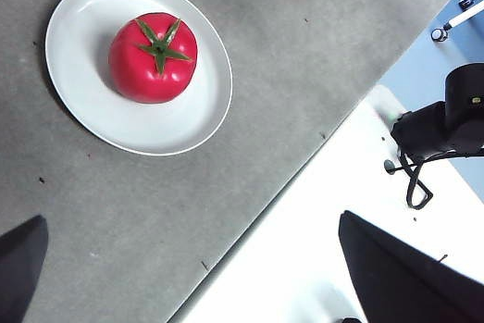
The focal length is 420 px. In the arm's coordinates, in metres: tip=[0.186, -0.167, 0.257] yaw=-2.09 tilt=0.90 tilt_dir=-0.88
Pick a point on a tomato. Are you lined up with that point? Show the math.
Tomato: at (153, 58)
Going straight down, the gripper lands at: (69, 293)
Error right in the image: about 0.036 m
Error up in the image: about 0.179 m
Image right, in the arm's axes = (cos(yaw), sin(yaw)) = (cos(-2.09), sin(-2.09)) = (-0.496, -0.868)
Image up, in the arm's axes = (-sin(yaw), cos(yaw)) = (0.868, -0.496)
Move = error right * image right + error up * image up = 0.036 * (-0.496, -0.868) + 0.179 * (0.868, -0.496) = (0.138, -0.120) m
Goal = tip + move = (0.186, -0.167) + (0.138, -0.120) = (0.324, -0.287) m
Distance to move = sqrt(0.138^2 + (-0.120)^2) = 0.183 m
Lined up (within 0.02 m)? 0.183 >= 0.02, so no
